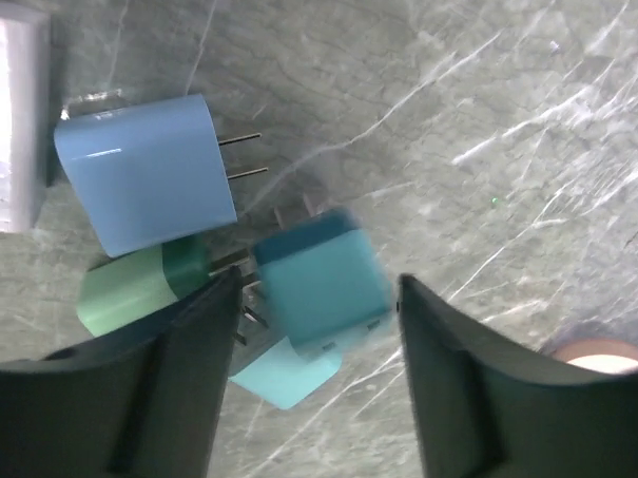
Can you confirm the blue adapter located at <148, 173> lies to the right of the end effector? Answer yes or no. no
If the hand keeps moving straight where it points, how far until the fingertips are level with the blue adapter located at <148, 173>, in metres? About 0.007 metres, forward only.
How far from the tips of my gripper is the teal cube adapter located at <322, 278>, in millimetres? About 16 millimetres from the teal cube adapter located at <322, 278>.
